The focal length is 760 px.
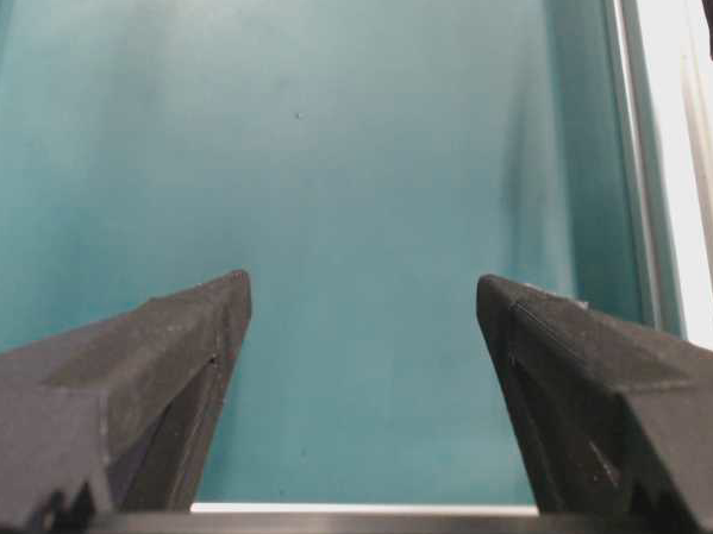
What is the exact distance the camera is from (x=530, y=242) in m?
0.27

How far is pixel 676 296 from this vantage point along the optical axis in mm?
237

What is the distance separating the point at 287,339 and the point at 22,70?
0.475 feet

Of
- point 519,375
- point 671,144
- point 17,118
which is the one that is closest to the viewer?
point 519,375

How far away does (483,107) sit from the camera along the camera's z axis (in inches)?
11.19

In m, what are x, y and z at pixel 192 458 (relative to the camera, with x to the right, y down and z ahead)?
(-0.029, 0.034, 0.133)

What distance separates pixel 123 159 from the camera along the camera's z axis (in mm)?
271

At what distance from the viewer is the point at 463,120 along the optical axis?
0.28 metres

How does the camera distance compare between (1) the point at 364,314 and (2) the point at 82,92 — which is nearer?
(1) the point at 364,314

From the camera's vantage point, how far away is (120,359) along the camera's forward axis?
0.11 metres

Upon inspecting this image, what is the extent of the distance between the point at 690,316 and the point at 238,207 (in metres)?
0.15

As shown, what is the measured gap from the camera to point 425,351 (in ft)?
0.83

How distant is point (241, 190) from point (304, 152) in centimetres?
2.7

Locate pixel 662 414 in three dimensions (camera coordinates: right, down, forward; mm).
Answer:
(36, 17, 89)

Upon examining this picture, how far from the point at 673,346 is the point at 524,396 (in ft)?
0.12

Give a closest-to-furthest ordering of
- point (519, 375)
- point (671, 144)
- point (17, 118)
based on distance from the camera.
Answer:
point (519, 375) < point (671, 144) < point (17, 118)

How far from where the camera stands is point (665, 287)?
0.24m

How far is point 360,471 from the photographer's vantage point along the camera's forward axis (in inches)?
9.44

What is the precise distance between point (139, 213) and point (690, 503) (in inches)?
8.52

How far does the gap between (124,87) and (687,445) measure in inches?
9.67

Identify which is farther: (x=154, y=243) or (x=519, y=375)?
(x=154, y=243)

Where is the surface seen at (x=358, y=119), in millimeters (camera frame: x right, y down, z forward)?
(1, -55, 281)
